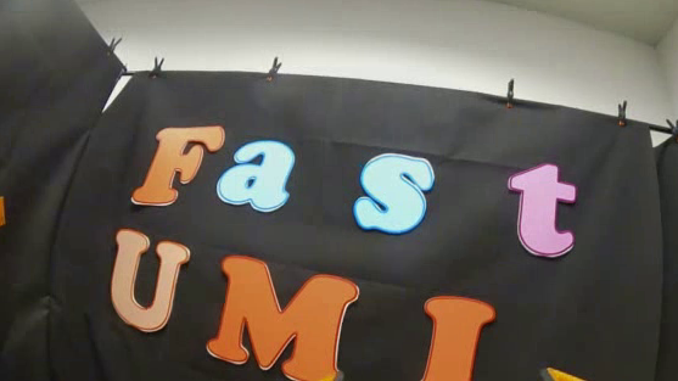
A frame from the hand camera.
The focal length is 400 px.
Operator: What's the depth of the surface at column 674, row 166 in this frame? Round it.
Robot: About 73cm.
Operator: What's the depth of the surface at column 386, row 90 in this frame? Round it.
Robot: About 103cm.
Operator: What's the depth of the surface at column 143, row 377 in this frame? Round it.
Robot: About 81cm.
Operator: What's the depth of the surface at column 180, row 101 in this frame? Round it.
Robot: About 114cm.
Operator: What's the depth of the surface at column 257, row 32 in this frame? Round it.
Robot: About 224cm.
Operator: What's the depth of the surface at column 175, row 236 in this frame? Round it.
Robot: About 93cm.
